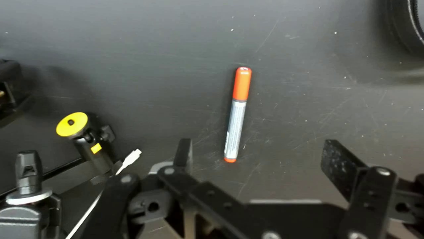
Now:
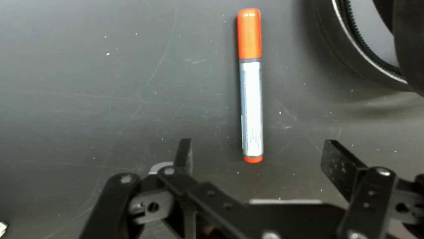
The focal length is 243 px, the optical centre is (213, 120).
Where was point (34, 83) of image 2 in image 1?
[177, 50]
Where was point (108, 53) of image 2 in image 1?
[232, 29]
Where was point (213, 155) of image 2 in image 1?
[291, 107]
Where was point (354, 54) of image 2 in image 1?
[414, 38]
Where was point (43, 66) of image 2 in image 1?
[186, 37]
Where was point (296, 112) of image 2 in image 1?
[357, 77]
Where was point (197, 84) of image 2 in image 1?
[290, 54]
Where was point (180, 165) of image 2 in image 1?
on the gripper
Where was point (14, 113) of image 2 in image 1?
[160, 71]
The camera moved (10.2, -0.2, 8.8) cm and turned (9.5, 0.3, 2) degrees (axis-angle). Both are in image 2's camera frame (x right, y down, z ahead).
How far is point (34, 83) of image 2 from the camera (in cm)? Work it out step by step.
Match in image 1: (177, 50)
Lens distortion: small
Corrected for the turn = (177, 50) rotated by (-9.5, -0.3, -2) degrees = (175, 93)
Shift in x = 175 − 34 = 141 px
Pixels from centre = 175 − 213 = -38 px
Depth = (focal length × move right − pixels from centre × move ahead) ÷ shift = (243 × 10.2 − (-38) × 8.8) ÷ 141 = (2478.6 − (-334.4)) ÷ 141 = 2813 ÷ 141 = 20.0 cm
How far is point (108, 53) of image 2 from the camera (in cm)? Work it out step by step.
Match in image 1: (232, 29)
Lens distortion: small
Corrected for the turn = (232, 29) rotated by (-9.5, -0.3, -2) degrees = (228, 72)
Shift in x = 228 − 108 = 120 px
Pixels from centre = 228 − 213 = 15 px
Depth = (focal length × move right − pixels from centre × move ahead) ÷ shift = (243 × 10.2 − 15 × 8.8) ÷ 120 = (2478.6 − 132) ÷ 120 = 2346.6 ÷ 120 = 19.6 cm
